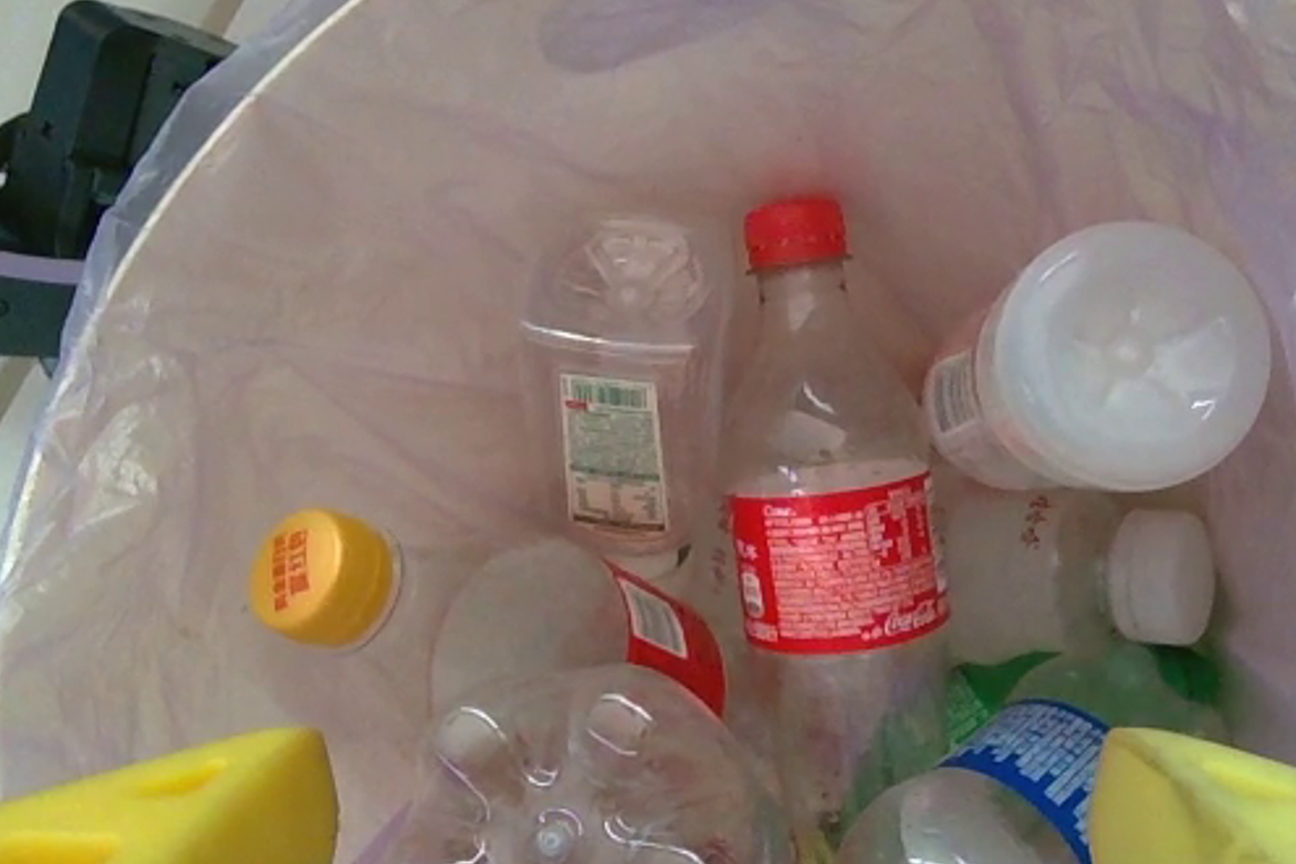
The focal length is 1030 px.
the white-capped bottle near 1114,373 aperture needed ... 5.5 cm.
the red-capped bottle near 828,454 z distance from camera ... 29.4 cm.
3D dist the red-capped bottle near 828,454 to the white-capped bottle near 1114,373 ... 9.7 cm.
